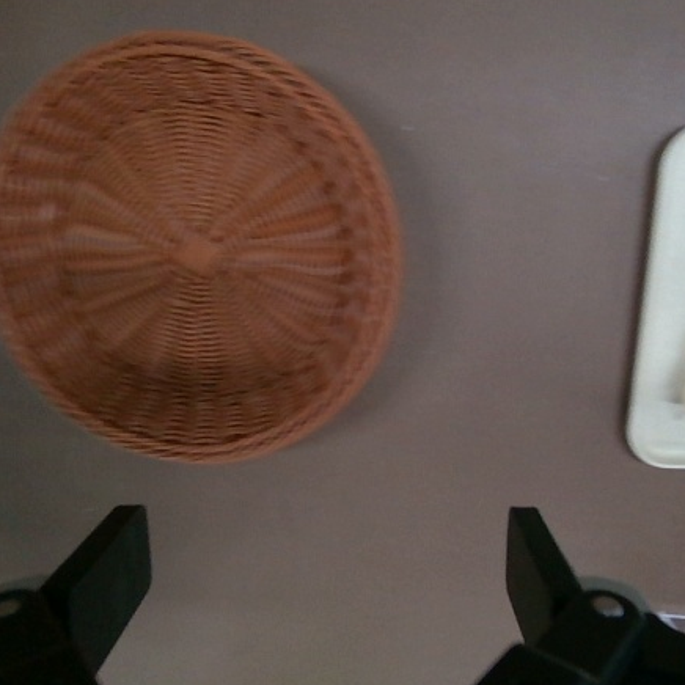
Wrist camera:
You're looking through the wrist camera. How would you move to aim straight at the basket located at <190, 250> (inches)? Answer: Left by 4.9 in / up by 2.2 in
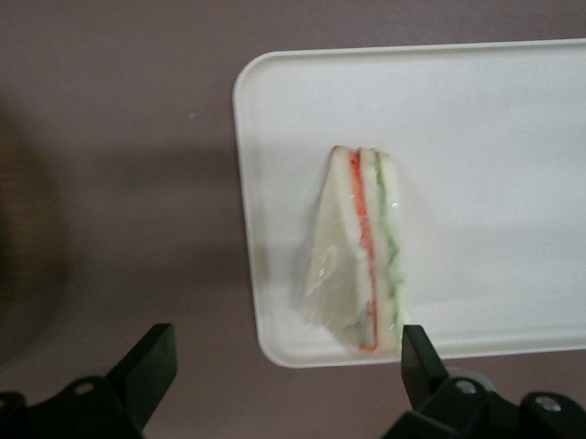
You're looking through the wrist camera. How would you move to aim straight at the tray located at <509, 138> (inches)? Answer: Right by 6.4 in / up by 3.2 in
